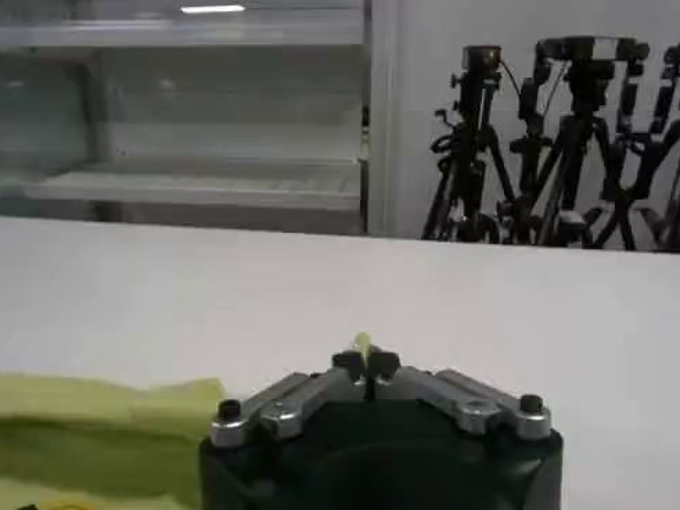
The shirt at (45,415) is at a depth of 11 in.
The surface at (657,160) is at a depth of 46 in.
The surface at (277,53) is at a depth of 53 in.
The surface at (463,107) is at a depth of 44 in.
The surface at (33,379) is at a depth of 13 in.
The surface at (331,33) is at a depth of 38 in.
